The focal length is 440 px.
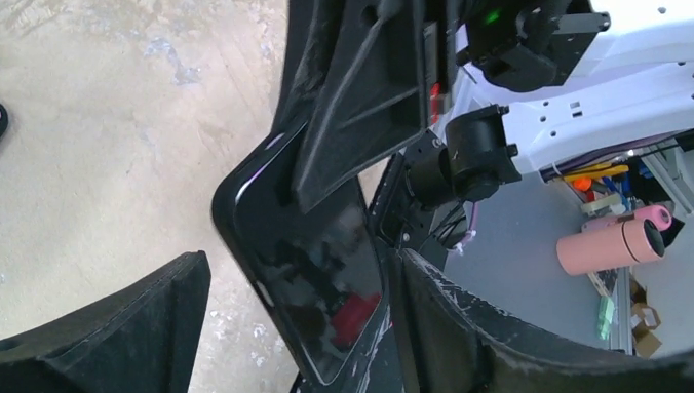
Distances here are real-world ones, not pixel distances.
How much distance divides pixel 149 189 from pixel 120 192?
0.023 metres

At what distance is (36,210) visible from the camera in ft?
1.008

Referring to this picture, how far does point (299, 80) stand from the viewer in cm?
18.5

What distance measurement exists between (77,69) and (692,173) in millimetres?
1448

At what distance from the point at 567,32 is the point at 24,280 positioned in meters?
0.392

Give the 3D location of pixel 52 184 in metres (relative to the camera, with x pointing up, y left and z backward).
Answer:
(0.009, 0.223, -0.320)

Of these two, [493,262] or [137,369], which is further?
[493,262]

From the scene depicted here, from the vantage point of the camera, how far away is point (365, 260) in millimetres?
237

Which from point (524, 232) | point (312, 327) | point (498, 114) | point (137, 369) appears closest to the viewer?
point (137, 369)

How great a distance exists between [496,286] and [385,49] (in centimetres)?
50.7

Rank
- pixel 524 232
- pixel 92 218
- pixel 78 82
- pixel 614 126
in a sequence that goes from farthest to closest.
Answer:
pixel 524 232, pixel 614 126, pixel 78 82, pixel 92 218

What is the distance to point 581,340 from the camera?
718 mm

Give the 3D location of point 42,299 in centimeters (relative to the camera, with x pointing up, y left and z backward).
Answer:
(-7.1, 21.2, -29.5)

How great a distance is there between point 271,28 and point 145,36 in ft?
0.519

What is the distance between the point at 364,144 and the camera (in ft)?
0.659

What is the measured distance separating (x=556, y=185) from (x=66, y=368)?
88.7 centimetres

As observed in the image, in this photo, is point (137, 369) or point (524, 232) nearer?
point (137, 369)

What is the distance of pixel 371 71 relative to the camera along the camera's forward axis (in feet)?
0.625

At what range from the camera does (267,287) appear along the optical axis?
0.172 metres

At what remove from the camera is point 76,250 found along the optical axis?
317 mm

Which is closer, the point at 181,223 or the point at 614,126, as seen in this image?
the point at 181,223

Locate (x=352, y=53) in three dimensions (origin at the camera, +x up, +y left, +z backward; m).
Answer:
(0.057, -0.002, -0.175)

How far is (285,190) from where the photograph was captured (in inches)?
6.89
